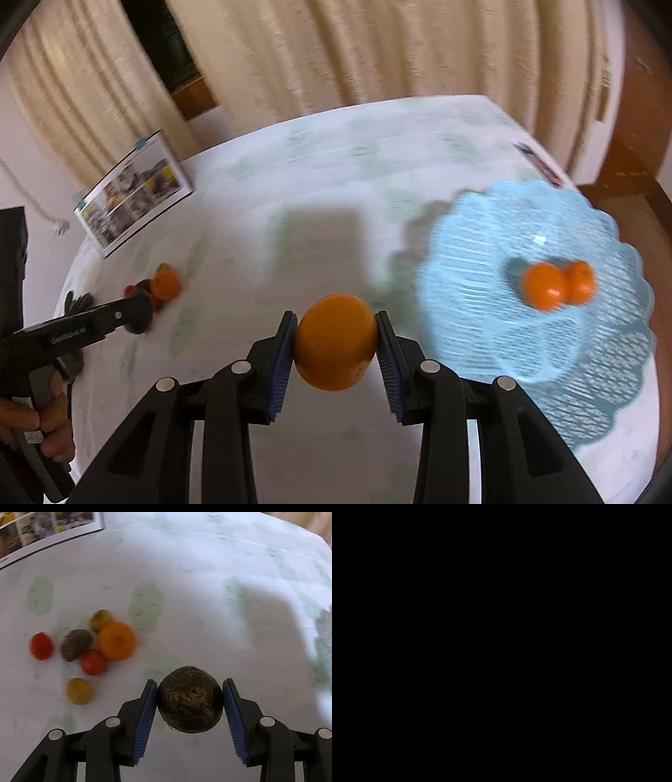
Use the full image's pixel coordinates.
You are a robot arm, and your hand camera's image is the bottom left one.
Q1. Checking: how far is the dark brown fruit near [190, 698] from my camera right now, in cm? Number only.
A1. 10.4

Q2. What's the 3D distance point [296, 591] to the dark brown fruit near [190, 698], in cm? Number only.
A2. 29.8

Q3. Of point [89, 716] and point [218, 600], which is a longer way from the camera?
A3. point [218, 600]

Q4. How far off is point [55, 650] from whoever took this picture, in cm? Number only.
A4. 20.5

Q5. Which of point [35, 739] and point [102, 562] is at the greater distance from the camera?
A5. point [102, 562]

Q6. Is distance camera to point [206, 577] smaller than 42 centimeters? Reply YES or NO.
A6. YES

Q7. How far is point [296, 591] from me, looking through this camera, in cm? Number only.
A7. 27.6

